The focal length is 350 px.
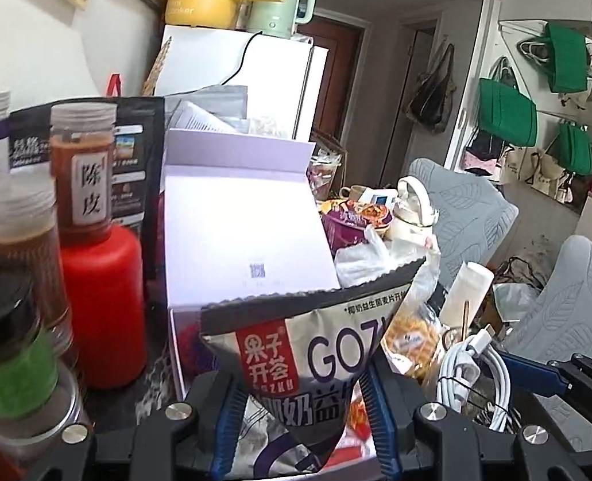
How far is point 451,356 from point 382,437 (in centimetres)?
11.3

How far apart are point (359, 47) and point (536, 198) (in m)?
2.59

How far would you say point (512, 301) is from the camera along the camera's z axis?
165.6 cm

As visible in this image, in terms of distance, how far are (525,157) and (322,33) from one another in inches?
103.20

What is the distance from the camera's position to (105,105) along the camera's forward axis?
9.55 inches

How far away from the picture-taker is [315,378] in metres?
0.09

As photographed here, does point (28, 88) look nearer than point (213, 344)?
No

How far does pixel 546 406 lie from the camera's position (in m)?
0.52

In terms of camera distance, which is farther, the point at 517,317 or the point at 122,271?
the point at 517,317

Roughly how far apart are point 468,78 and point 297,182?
1.80 metres

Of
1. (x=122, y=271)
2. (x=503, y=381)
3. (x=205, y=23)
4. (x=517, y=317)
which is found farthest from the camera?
(x=517, y=317)

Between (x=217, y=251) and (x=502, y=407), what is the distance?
356mm

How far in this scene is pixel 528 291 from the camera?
66.04 inches

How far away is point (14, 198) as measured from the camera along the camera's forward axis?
16.6cm

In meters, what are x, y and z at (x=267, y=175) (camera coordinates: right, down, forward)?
(-0.043, -0.099, 0.536)

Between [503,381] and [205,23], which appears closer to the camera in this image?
[503,381]

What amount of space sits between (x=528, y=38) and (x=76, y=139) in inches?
100.10

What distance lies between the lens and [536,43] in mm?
1629

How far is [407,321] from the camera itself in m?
0.44

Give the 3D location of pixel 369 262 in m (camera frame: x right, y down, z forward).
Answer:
(0.101, 0.030, 0.477)

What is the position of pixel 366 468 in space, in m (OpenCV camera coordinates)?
(0.059, 0.194, 0.252)

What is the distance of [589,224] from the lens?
4.350 ft

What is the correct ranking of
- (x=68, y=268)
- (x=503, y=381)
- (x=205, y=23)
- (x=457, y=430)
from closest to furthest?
(x=457, y=430)
(x=503, y=381)
(x=68, y=268)
(x=205, y=23)
